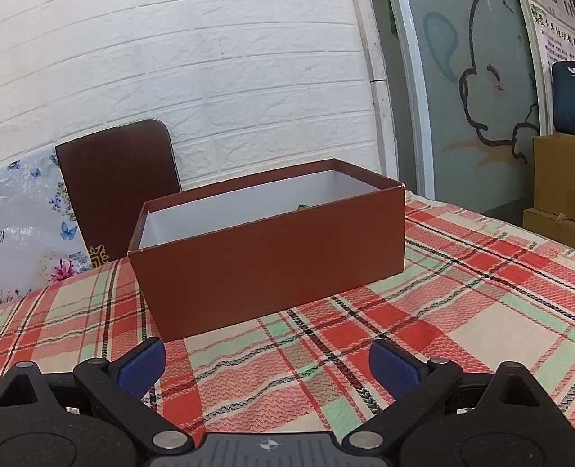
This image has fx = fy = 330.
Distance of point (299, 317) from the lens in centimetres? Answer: 31.0
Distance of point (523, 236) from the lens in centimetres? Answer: 35.5
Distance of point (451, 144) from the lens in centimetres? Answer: 84.5
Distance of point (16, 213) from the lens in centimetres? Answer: 45.8
